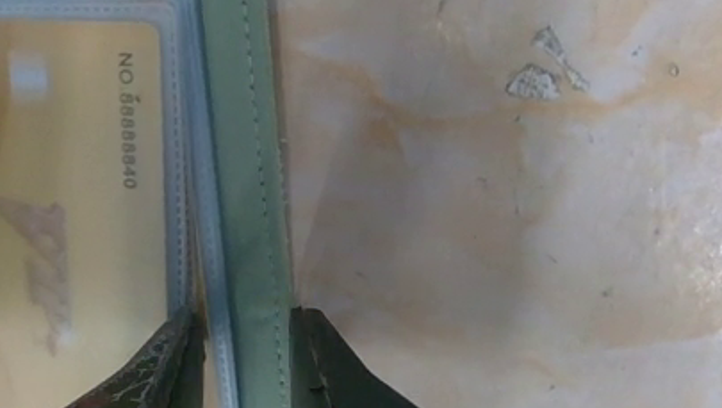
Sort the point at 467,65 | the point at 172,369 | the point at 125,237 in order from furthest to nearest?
the point at 125,237 > the point at 467,65 > the point at 172,369

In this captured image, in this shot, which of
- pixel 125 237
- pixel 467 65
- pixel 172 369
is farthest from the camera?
pixel 125 237

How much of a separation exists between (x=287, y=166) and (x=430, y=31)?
0.036 m

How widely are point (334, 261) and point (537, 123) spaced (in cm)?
4.4

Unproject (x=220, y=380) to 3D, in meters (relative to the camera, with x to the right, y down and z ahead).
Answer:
(-0.030, 0.037, 0.158)

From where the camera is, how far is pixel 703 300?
0.433 ft

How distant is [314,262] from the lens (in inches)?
5.82

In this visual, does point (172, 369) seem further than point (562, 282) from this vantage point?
No

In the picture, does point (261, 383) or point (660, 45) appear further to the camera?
point (261, 383)

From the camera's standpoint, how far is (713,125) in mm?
124

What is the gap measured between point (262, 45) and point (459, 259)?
0.052 m

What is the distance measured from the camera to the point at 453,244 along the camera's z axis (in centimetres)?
14.0

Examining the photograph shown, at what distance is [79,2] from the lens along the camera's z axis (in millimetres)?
143

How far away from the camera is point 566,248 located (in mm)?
135

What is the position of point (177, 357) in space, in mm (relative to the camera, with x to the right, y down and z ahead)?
(-29, 24, 116)

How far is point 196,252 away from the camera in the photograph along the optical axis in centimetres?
15.0

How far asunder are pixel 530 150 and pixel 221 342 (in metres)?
0.071

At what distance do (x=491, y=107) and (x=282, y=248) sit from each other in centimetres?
4.7

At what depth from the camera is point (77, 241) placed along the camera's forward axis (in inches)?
6.02

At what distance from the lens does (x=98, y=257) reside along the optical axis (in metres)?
0.153

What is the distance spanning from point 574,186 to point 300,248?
0.166ft

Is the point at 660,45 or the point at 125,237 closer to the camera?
the point at 660,45

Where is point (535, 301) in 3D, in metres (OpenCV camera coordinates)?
(0.030, 0.017, 0.139)
